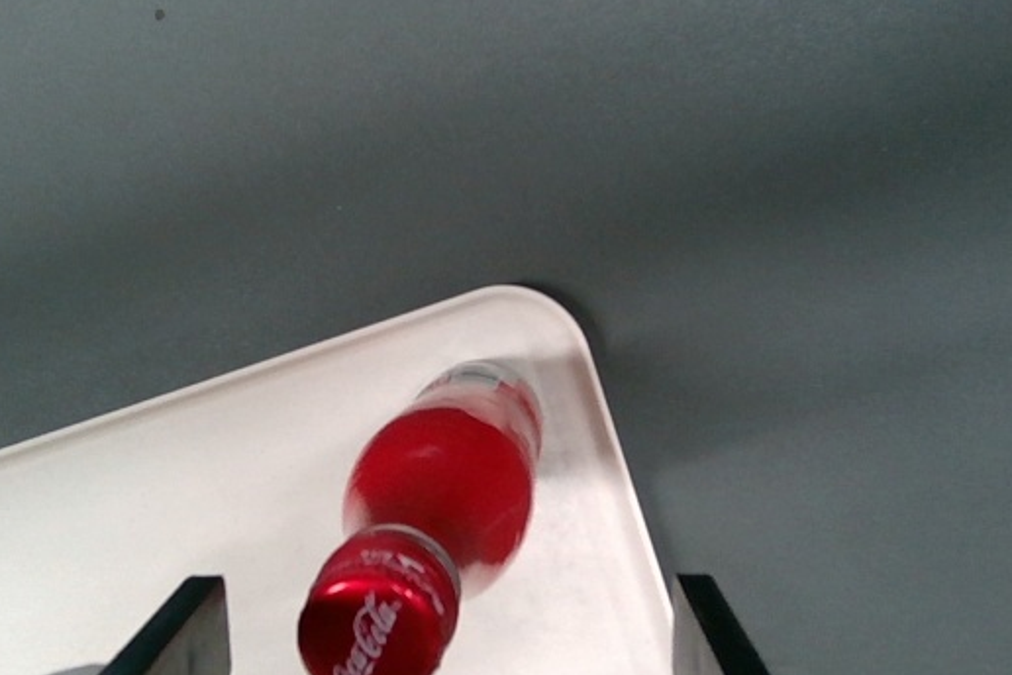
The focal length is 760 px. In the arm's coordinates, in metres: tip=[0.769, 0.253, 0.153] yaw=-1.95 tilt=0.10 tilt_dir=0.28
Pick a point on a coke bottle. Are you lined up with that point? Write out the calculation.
Coke bottle: pixel (438, 491)
Where the gripper would land: (441, 590)
Error right in the image ≈ -0.004 m
Error up in the image ≈ 0.012 m
Image right, in the arm's axes = (cos(yaw), sin(yaw)) = (cos(-1.95), sin(-1.95)) = (-0.370, -0.929)
Image up, in the arm's axes = (-sin(yaw), cos(yaw)) = (0.929, -0.370)
Move = error right · image right + error up · image up = -0.004 · (-0.370, -0.929) + 0.012 · (0.929, -0.370) = (0.013, -0.001) m
Goal = tip + move = (0.769, 0.253) + (0.013, -0.001) = (0.782, 0.252) m
Distance to move = √(0.013² + (-0.001)²) = 0.013 m
Lined up (within 0.02 m)? 0.013 < 0.02, so yes
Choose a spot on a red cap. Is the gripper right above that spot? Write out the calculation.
Red cap: pixel (377, 619)
Where the gripper would land: (441, 590)
Error right in the image ≈ -0.010 m
Error up in the image ≈ 0.000 m
Image right, in the arm's axes = (cos(yaw), sin(yaw)) = (cos(-1.95), sin(-1.95)) = (-0.370, -0.929)
Image up, in the arm's axes = (-sin(yaw), cos(yaw)) = (0.929, -0.370)
Move = error right · image right + error up · image up = -0.010 · (-0.370, -0.929) + 0.000 · (0.929, -0.370) = (0.004, 0.009) m
Goal = tip + move = (0.769, 0.253) + (0.004, 0.009) = (0.773, 0.262) m
Distance to move = √(0.004² + 0.009²) = 0.010 m
Lined up (within 0.02 m)? 0.010 < 0.02, so yes
